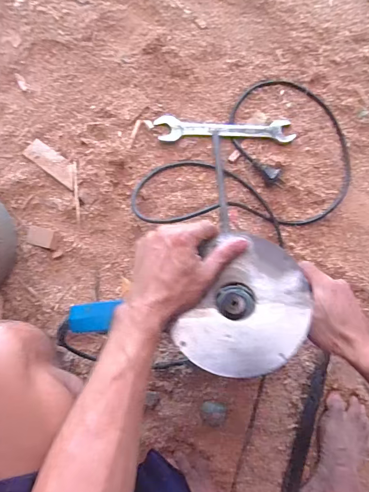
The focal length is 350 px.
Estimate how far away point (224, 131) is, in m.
0.60
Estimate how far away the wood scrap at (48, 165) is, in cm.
58.1
